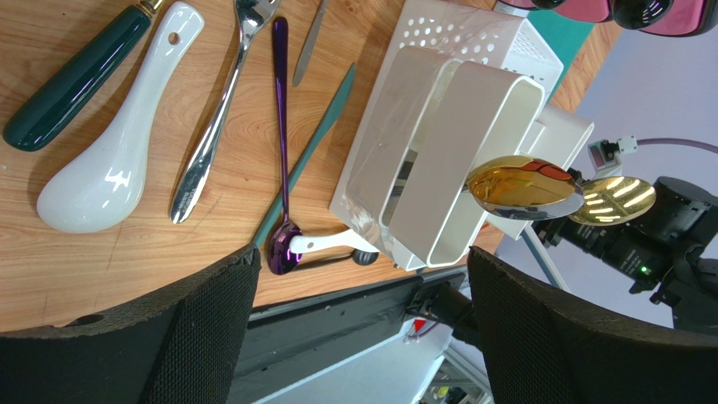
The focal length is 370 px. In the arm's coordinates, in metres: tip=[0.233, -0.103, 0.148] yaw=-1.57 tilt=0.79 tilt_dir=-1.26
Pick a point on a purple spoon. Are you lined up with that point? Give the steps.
Purple spoon: pixel (282, 260)
Going straight down, the gripper lands at: (210, 137)
Offset right in the picture ≈ 0.033 m
Offset up in the picture ≈ -0.131 m
Picture right, in the arm's axes = (cos(yaw), sin(yaw)) = (cos(-1.57), sin(-1.57)) = (0.001, -1.000)
Picture up, in the arm's axes = (-sin(yaw), cos(yaw)) = (1.000, 0.001)
Move = offset right × picture right + offset up × picture up = 0.033 × (0.001, -1.000) + (-0.131) × (1.000, 0.001) = (-0.131, -0.033) m
Goal = tip + move = (0.233, -0.103) + (-0.131, -0.033) = (0.102, -0.136) m
Length of the move = √((-0.131)² + (-0.033)²) = 0.135 m
Lined up (within 0.02 m)? 0.135 ≥ 0.02, so no
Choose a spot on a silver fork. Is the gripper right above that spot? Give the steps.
Silver fork: pixel (188, 191)
Going straight down, the gripper lands at: (210, 137)
Offset right in the picture ≈ -0.023 m
Offset up in the picture ≈ -0.032 m
Picture right, in the arm's axes = (cos(yaw), sin(yaw)) = (cos(-1.57), sin(-1.57)) = (0.001, -1.000)
Picture up, in the arm's axes = (-sin(yaw), cos(yaw)) = (1.000, 0.001)
Move = offset right × picture right + offset up × picture up = -0.023 × (0.001, -1.000) + (-0.032) × (1.000, 0.001) = (-0.032, 0.023) m
Goal = tip + move = (0.233, -0.103) + (-0.032, 0.023) = (0.201, -0.080) m
Length of the move = √((-0.032)² + 0.023²) = 0.039 m
Lined up (within 0.02 m)? 0.039 ≥ 0.02, so no
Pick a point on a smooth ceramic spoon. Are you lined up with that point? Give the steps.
Smooth ceramic spoon: pixel (91, 195)
Going straight down, the gripper lands at: (210, 137)
Offset right in the picture ≈ -0.071 m
Offset up in the picture ≈ -0.004 m
Picture right, in the arm's axes = (cos(yaw), sin(yaw)) = (cos(-1.57), sin(-1.57)) = (0.001, -1.000)
Picture up, in the arm's axes = (-sin(yaw), cos(yaw)) = (1.000, 0.001)
Move = offset right × picture right + offset up × picture up = -0.071 × (0.001, -1.000) + (-0.004) × (1.000, 0.001) = (-0.004, 0.071) m
Goal = tip + move = (0.233, -0.103) + (-0.004, 0.071) = (0.229, -0.032) m
Length of the move = √((-0.004)² + 0.071²) = 0.071 m
Lined up (within 0.02 m)? 0.071 ≥ 0.02, so no
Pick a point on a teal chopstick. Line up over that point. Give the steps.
Teal chopstick: pixel (332, 113)
Going straight down, the gripper lands at: (210, 137)
Offset right in the picture ≈ 0.101 m
Offset up in the picture ≈ -0.014 m, after correcting for the viewing angle (in raw pixels, the point is above the landing spot)
Picture right, in the arm's axes = (cos(yaw), sin(yaw)) = (cos(-1.57), sin(-1.57)) = (0.001, -1.000)
Picture up, in the arm's axes = (-sin(yaw), cos(yaw)) = (1.000, 0.001)
Move = offset right × picture right + offset up × picture up = 0.101 × (0.001, -1.000) + (-0.014) × (1.000, 0.001) = (-0.014, -0.101) m
Goal = tip + move = (0.233, -0.103) + (-0.014, -0.101) = (0.219, -0.204) m
Length of the move = √((-0.014)² + (-0.101)²) = 0.102 m
Lined up before the move (within 0.02 m)? 0.102 ≥ 0.02, so no
